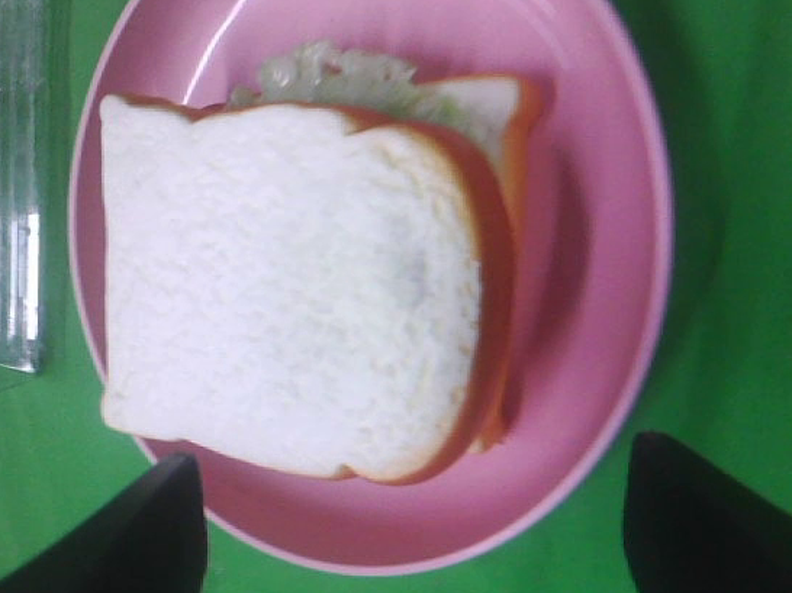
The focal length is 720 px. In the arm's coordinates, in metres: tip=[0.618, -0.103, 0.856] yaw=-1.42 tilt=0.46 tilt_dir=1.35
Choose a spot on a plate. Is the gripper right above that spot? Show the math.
Plate: pixel (595, 263)
Going straight down, the gripper lands at: (545, 349)
Offset right in the picture: about 0.013 m
Offset up in the picture: about 0.026 m
Picture right, in the arm's axes = (cos(yaw), sin(yaw)) = (cos(-1.42), sin(-1.42)) = (0.150, -0.989)
Picture up, in the arm's axes = (-sin(yaw), cos(yaw)) = (0.989, 0.150)
Move = offset right * picture right + offset up * picture up = 0.013 * (0.150, -0.989) + 0.026 * (0.989, 0.150) = (0.028, -0.009) m
New position = tip + move = (0.618, -0.103) + (0.028, -0.009) = (0.646, -0.112) m
Distance to move = sqrt(0.028^2 + (-0.009)^2) = 0.029 m
Lined up (within 0.02 m)? 0.029 >= 0.02, so no
